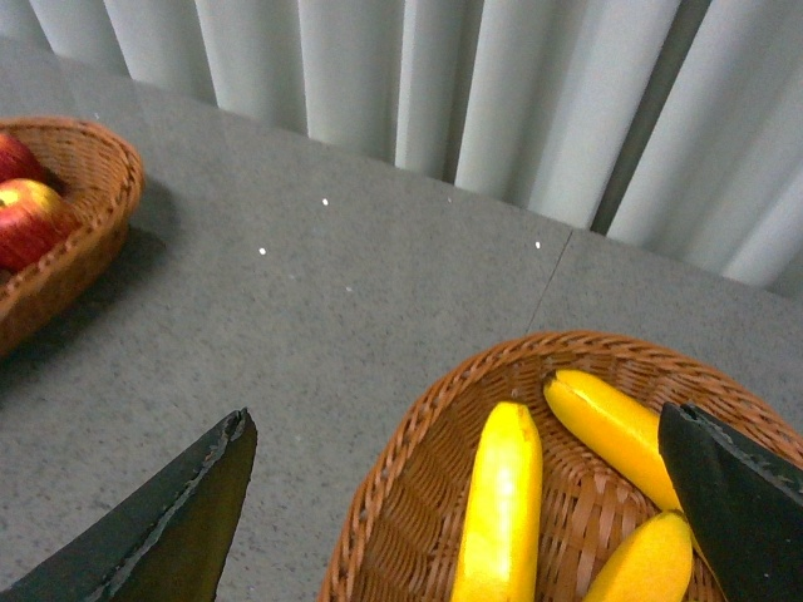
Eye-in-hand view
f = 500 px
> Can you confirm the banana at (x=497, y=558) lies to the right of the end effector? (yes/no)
Yes
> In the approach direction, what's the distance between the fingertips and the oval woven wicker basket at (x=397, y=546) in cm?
8.7
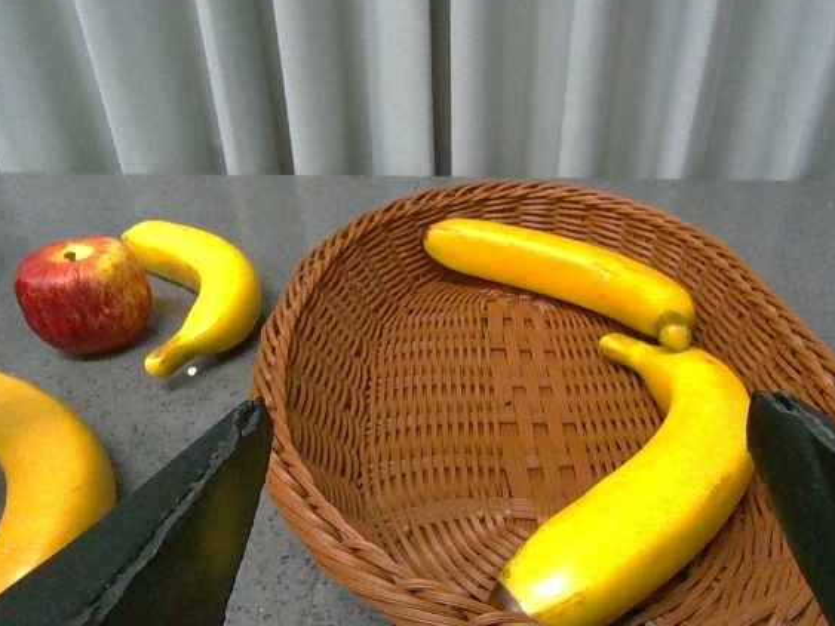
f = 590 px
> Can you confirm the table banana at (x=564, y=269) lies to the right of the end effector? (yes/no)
Yes
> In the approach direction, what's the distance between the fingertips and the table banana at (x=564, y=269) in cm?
24.9
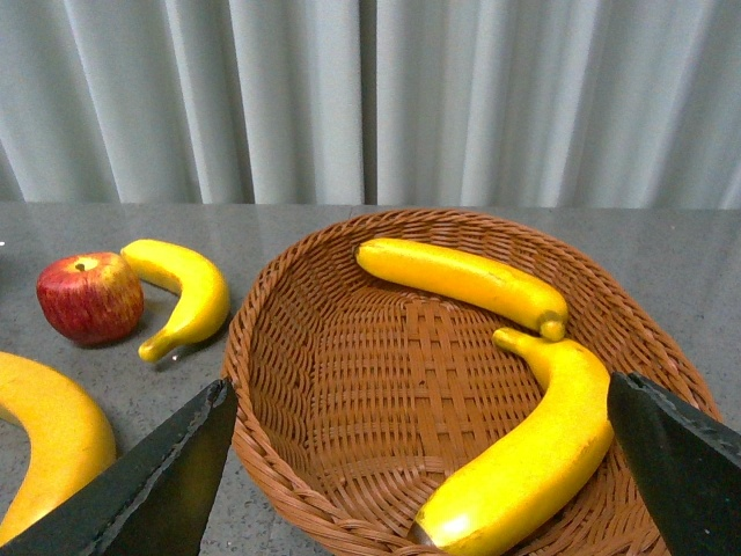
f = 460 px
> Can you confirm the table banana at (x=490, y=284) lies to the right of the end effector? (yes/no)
Yes
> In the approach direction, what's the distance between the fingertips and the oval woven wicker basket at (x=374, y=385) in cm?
16.0
